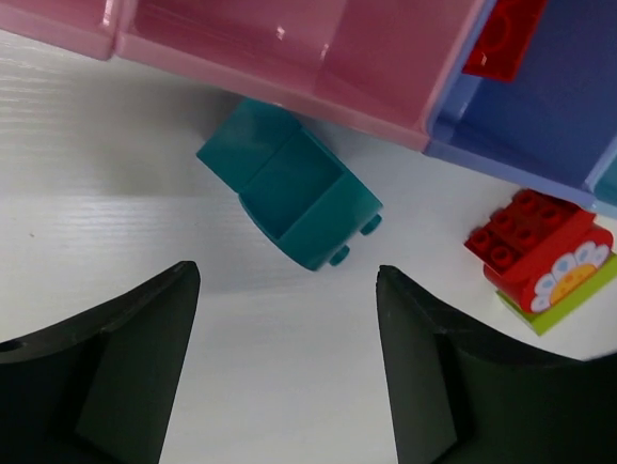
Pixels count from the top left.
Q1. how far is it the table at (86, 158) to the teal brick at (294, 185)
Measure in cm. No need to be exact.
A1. around 8 centimeters

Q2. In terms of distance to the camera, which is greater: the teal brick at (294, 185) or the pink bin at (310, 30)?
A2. the pink bin

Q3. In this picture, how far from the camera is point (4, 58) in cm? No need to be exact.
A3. around 13 centimeters

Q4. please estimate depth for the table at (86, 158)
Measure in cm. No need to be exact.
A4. around 15 centimeters

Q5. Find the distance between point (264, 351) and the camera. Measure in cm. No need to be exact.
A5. around 23 centimeters

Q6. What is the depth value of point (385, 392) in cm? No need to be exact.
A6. around 29 centimeters

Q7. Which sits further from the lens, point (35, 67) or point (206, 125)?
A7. point (206, 125)

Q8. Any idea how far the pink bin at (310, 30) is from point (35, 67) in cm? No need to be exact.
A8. around 9 centimeters

